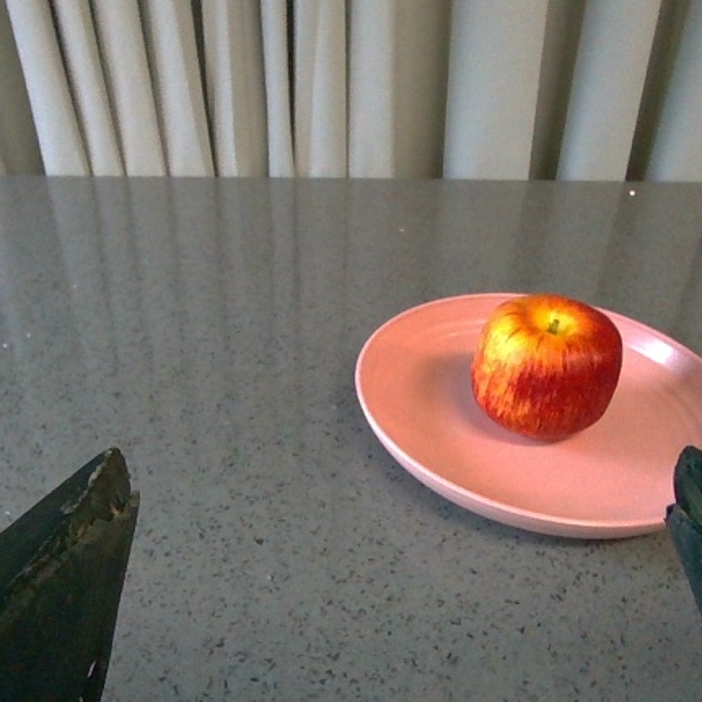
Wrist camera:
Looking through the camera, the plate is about 350mm away.
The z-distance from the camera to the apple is 294mm.
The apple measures 67mm across.
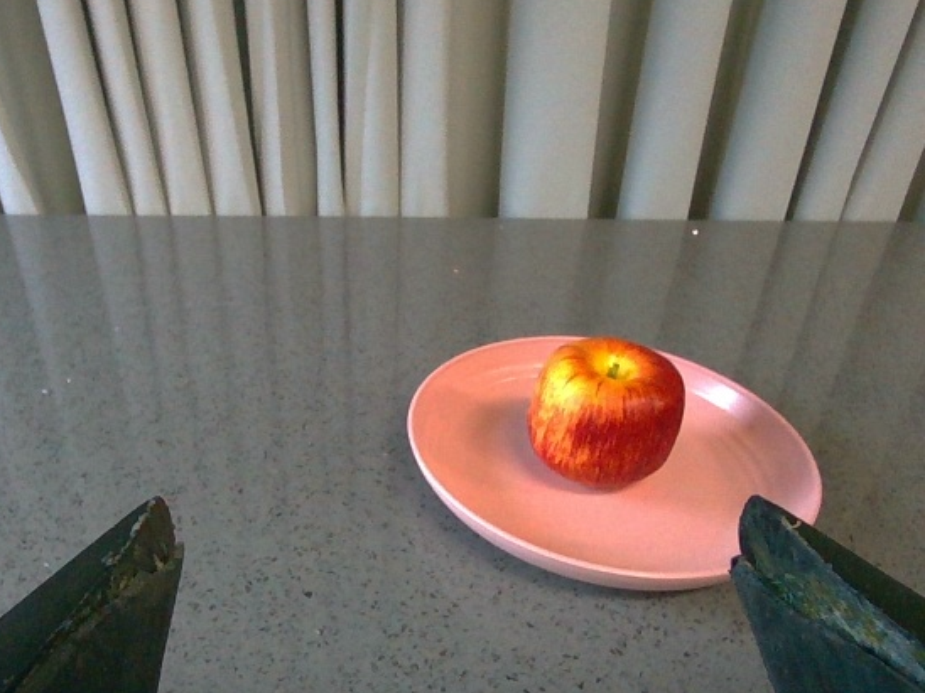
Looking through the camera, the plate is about 306mm away.
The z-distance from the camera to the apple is 294mm.
